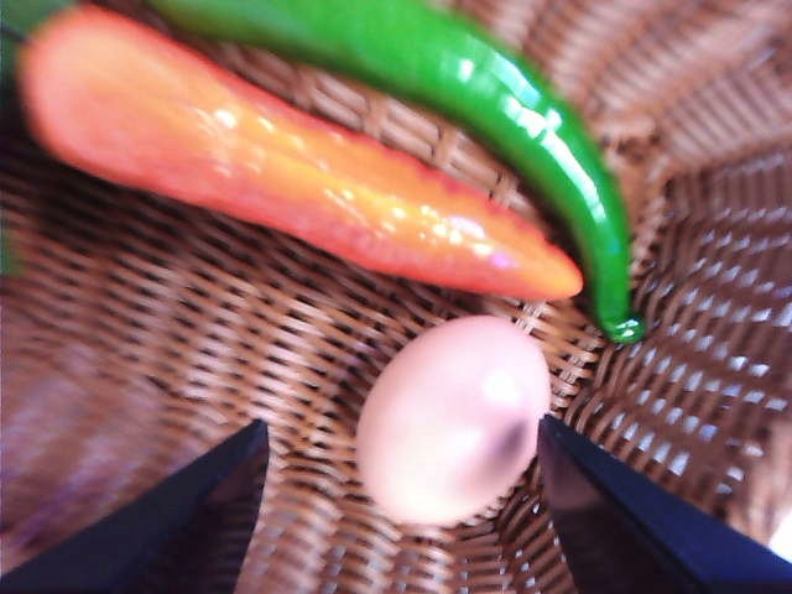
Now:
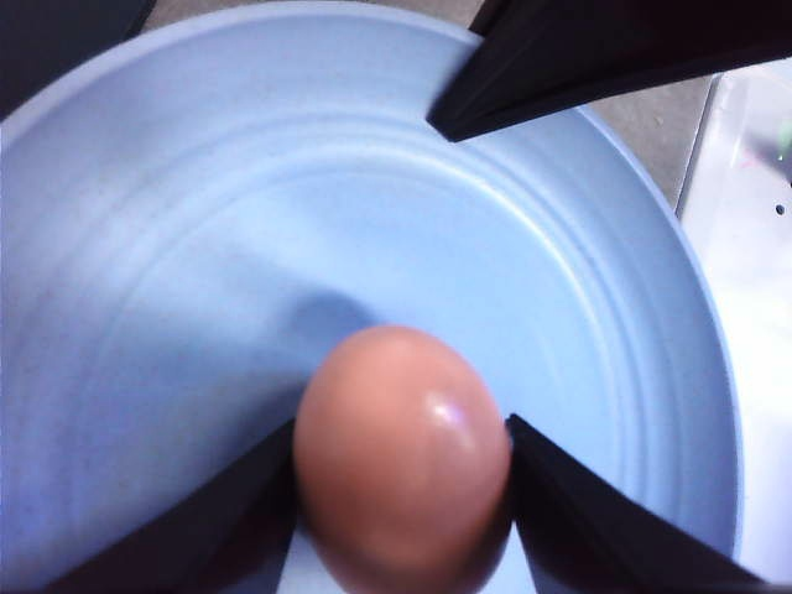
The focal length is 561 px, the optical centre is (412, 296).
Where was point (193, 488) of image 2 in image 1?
on the gripper
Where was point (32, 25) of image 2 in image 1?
out of view
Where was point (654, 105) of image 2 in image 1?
out of view
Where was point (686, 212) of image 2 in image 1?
out of view
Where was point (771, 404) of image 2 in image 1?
out of view
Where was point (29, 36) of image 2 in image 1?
out of view
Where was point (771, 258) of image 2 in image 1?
out of view
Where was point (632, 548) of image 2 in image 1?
on the gripper
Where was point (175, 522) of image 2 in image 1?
on the gripper
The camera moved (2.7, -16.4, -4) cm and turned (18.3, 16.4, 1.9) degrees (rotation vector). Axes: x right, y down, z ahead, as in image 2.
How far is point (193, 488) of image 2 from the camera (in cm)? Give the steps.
Same point in image 1: it moves with the camera, so can't triangulate
Depth by eye ≈ 11.9 cm
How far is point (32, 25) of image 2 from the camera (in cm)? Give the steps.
Same point in image 1: out of view, so can't triangulate
Depth by eye ≈ 22.1 cm
